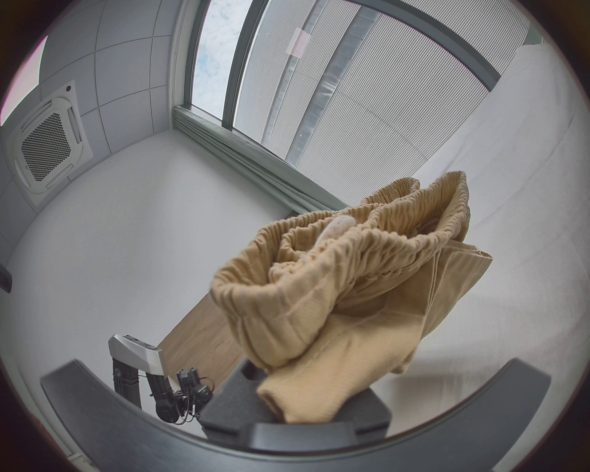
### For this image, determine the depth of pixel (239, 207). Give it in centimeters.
126cm

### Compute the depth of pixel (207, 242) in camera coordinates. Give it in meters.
1.03m

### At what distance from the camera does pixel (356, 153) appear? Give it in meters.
0.95m

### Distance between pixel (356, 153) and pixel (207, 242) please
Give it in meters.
1.18m

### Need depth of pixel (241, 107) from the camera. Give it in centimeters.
118cm

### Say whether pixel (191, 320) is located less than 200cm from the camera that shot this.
yes

